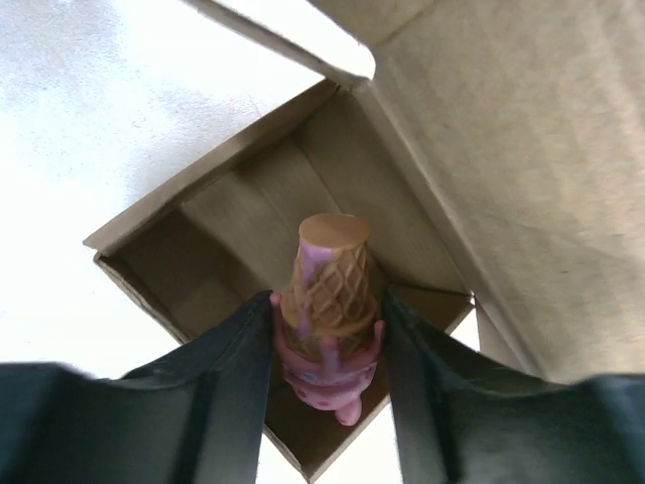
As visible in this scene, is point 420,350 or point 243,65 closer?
point 420,350

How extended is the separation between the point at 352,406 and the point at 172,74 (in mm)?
162

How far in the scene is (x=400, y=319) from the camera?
4.34 inches

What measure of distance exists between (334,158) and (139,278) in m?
0.11

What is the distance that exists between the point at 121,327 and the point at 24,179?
7.9 cm

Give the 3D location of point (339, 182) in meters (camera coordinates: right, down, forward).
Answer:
(0.004, -0.033, 0.198)

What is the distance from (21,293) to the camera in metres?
0.18

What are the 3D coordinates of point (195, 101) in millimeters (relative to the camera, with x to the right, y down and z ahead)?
(-63, -69, 185)

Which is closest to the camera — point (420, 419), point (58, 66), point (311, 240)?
point (420, 419)

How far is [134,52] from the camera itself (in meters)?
0.17

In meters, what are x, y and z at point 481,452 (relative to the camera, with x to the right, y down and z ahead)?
(0.022, 0.029, 0.057)

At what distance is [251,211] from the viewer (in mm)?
201

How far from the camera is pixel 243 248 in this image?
0.667 feet

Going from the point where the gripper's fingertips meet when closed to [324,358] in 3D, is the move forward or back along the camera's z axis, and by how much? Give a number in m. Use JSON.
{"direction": "back", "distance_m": 0.028}

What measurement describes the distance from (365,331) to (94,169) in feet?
0.48

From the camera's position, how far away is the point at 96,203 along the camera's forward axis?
0.18 m

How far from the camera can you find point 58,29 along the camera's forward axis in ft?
0.55

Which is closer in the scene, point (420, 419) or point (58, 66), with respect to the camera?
point (420, 419)

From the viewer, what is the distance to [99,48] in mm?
171

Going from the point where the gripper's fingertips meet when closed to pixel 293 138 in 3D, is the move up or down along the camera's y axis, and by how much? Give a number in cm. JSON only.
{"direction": "up", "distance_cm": 7.3}

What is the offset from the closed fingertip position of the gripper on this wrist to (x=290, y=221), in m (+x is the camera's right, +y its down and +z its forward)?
(-0.019, -0.032, 0.057)

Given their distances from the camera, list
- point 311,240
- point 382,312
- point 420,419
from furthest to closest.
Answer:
point 382,312, point 311,240, point 420,419

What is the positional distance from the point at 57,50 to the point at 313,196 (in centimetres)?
12.8

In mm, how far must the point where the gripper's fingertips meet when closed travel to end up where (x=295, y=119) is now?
74

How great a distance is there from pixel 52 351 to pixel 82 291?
33 millimetres

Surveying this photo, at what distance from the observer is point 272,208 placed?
203 mm

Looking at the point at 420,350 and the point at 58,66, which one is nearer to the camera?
the point at 420,350
